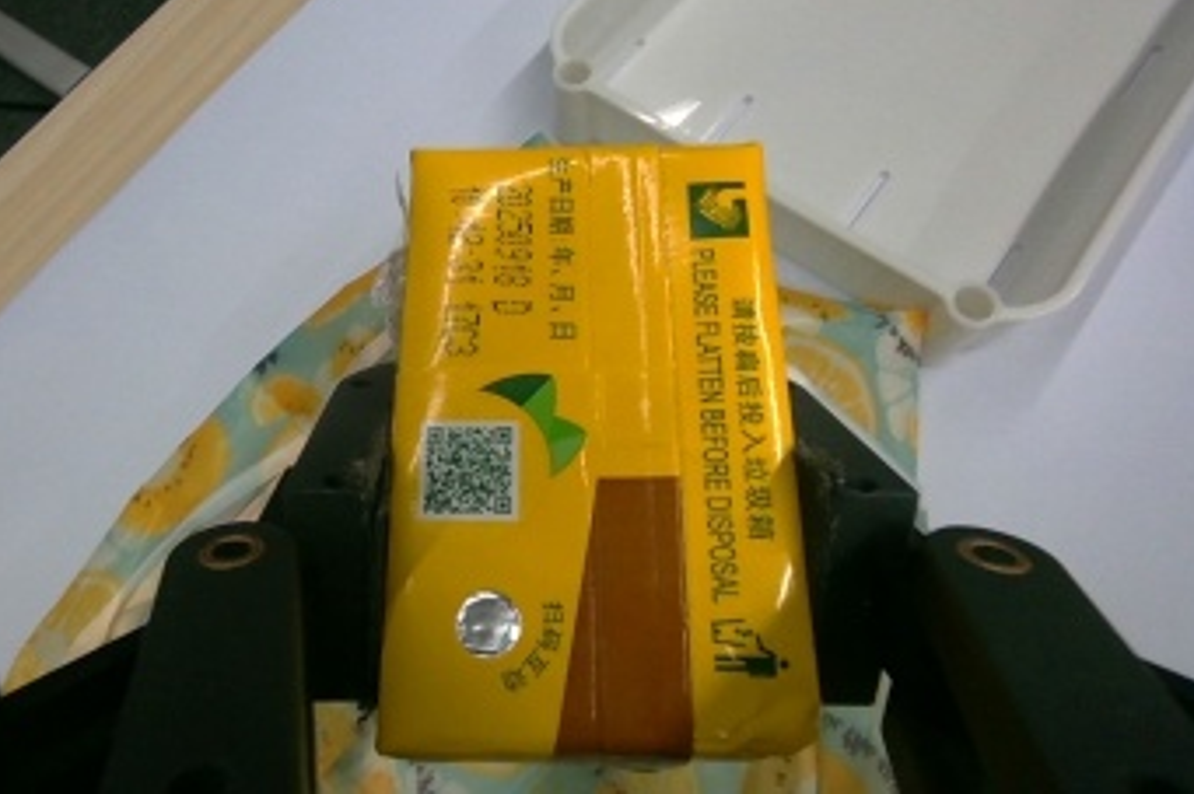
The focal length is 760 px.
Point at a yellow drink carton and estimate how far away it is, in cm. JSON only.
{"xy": [600, 442], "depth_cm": 8.0}
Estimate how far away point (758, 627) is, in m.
0.073
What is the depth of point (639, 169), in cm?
9.1
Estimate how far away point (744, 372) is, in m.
0.082
